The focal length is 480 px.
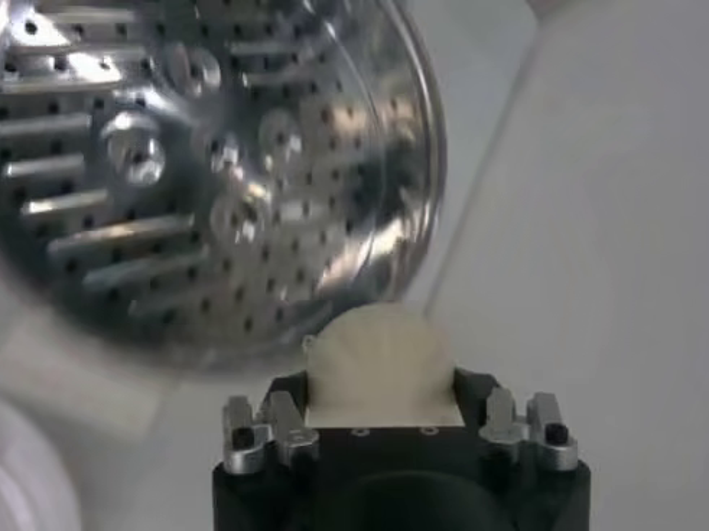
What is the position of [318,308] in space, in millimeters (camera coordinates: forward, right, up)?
(358, -27, -32)

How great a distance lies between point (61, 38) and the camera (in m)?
0.29

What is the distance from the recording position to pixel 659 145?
473 mm

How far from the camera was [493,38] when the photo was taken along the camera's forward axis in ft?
2.33

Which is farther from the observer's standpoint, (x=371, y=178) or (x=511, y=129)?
(x=511, y=129)

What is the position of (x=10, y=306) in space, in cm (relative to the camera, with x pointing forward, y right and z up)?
(38.3, -27.7, -3.3)

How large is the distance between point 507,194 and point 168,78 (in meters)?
0.44

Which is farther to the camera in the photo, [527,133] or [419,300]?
[527,133]

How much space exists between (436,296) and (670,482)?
327 mm

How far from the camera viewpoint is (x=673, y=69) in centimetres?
50.9

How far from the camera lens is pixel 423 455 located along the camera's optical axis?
150mm

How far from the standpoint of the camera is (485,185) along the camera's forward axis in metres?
0.66

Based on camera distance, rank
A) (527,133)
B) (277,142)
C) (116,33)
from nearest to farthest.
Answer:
(116,33) < (277,142) < (527,133)

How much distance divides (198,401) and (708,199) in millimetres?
491

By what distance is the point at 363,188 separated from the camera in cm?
38.7

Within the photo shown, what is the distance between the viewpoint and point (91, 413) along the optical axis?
0.24 metres

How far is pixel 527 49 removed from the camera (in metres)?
0.75

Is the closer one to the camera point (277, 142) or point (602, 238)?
point (277, 142)

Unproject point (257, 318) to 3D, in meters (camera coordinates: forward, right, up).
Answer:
(0.339, -0.069, -0.038)

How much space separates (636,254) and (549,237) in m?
0.10

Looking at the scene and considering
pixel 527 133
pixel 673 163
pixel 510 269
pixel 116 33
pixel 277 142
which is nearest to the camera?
pixel 116 33

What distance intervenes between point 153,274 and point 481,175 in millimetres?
490

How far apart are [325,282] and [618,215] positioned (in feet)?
1.00
